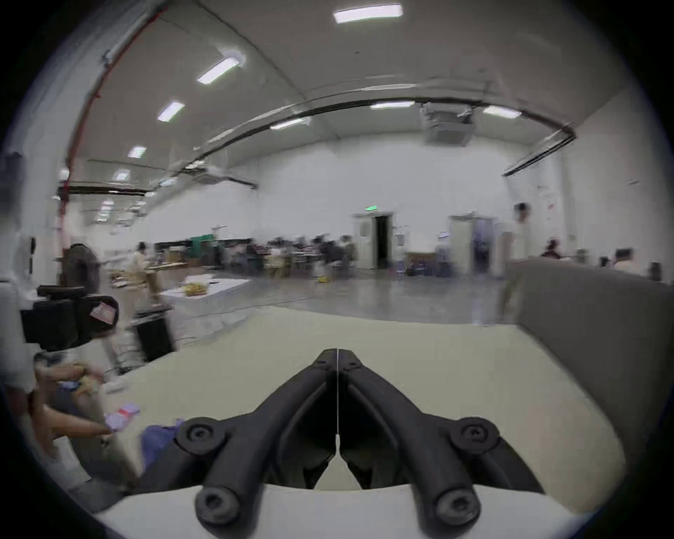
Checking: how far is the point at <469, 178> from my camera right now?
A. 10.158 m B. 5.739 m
B.
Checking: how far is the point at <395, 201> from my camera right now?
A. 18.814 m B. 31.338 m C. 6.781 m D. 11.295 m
C.
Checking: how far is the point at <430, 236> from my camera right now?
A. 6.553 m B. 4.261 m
A.
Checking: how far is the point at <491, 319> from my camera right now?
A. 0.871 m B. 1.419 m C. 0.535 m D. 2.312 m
D.
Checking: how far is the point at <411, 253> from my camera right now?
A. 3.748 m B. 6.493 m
B.
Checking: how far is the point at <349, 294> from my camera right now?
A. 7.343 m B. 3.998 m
B.
